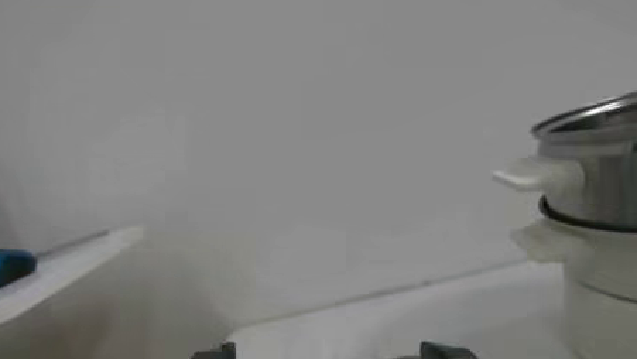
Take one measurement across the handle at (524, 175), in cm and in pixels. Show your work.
True size: about 7.4 cm
Opposite edges: (493, 175), (584, 175)
Size in pixels = 584 - 493 = 91 px
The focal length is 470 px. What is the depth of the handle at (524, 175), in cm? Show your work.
Distance from the camera = focal length * true size / size in pixels = 470 * 7.4 / 91 = 38.2 cm
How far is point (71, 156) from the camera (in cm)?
71.0
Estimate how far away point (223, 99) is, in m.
0.68
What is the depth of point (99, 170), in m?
0.71
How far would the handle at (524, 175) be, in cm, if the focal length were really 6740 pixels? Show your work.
Distance from the camera = focal length * true size / size in pixels = 6740 * 7.4 / 91 = 548.1 cm
